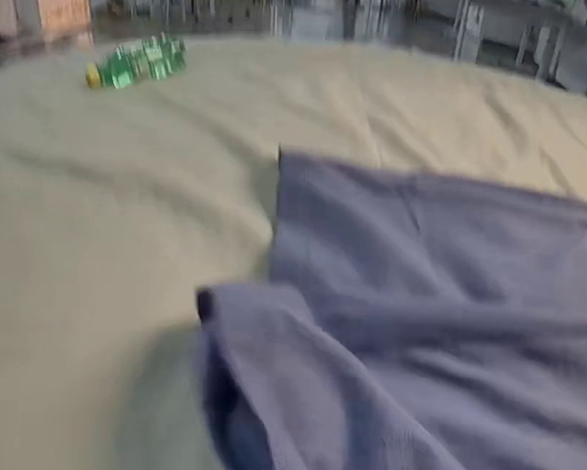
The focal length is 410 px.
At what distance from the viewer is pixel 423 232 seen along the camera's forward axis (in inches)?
9.74

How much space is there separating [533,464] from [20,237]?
1.057ft

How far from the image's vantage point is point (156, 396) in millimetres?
158

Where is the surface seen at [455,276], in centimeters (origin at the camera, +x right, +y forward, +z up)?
(8.9, 21.6, -2.0)

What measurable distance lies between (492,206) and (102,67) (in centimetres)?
55.7

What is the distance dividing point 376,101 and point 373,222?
0.966 ft

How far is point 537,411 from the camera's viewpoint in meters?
0.147

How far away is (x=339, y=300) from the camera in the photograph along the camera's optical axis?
0.194m

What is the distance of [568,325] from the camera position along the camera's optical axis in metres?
0.187

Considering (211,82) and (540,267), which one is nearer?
(540,267)

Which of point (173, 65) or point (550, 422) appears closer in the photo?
point (550, 422)

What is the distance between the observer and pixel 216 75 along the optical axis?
56.9cm

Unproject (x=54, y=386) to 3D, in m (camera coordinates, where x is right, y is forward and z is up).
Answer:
(-0.109, 0.158, -0.063)

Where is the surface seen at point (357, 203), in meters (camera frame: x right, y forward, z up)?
(0.041, 0.263, 0.021)

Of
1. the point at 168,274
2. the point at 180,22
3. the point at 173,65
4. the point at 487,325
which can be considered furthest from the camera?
the point at 180,22

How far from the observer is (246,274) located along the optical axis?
21.8 cm

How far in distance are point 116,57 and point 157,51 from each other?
64mm

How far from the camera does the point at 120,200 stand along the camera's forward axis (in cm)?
28.1

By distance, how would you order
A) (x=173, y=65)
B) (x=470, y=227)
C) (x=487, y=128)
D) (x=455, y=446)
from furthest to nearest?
1. (x=173, y=65)
2. (x=487, y=128)
3. (x=470, y=227)
4. (x=455, y=446)

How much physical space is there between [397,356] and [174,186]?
0.658 ft

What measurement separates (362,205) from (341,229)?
0.098 feet

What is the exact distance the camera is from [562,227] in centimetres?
27.6

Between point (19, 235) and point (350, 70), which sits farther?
point (350, 70)
